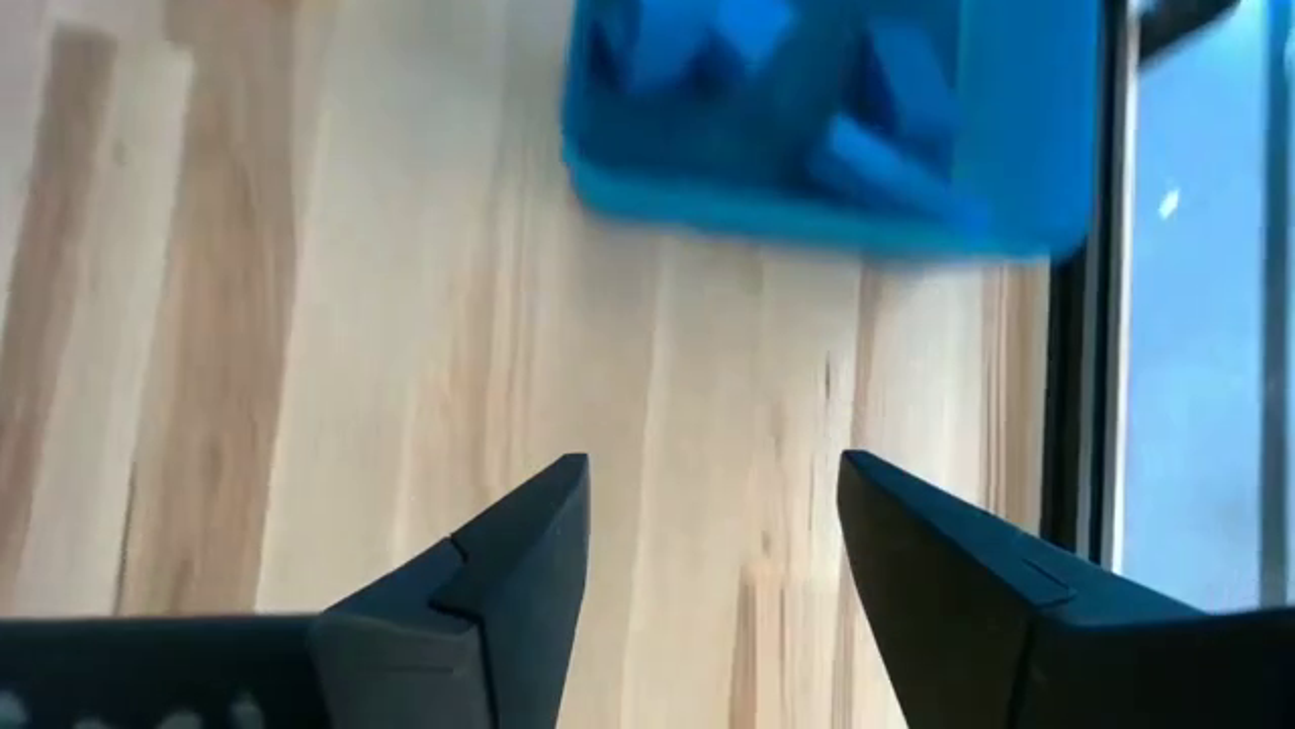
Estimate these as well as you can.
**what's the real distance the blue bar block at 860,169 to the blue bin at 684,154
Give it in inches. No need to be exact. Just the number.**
3

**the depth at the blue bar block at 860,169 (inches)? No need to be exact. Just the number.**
10

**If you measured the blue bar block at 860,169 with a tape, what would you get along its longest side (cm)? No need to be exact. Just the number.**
7

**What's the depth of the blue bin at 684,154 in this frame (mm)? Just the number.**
271

